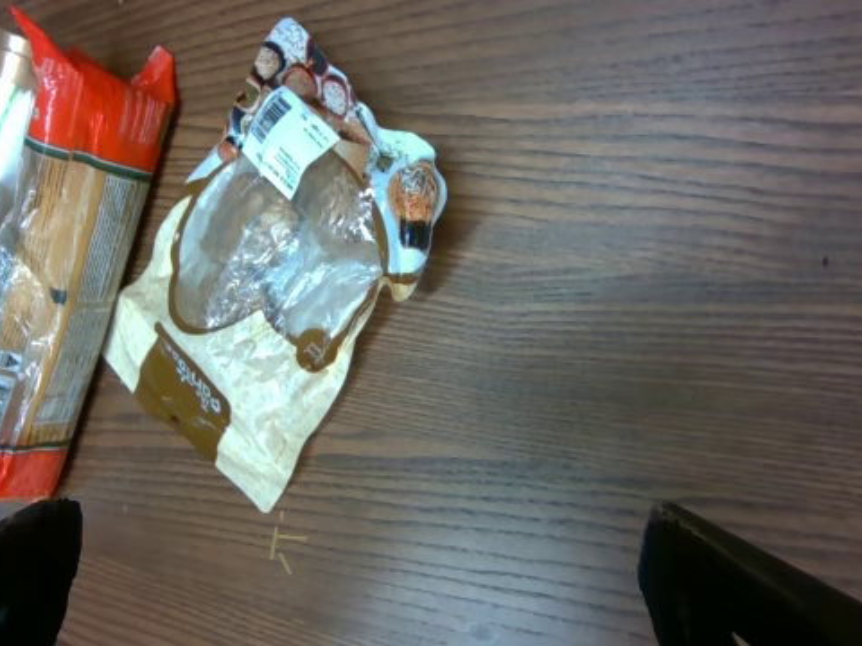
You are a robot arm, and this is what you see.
tool tip to the orange-ended spaghetti pack @ [92, 151], distance please
=> 280 mm
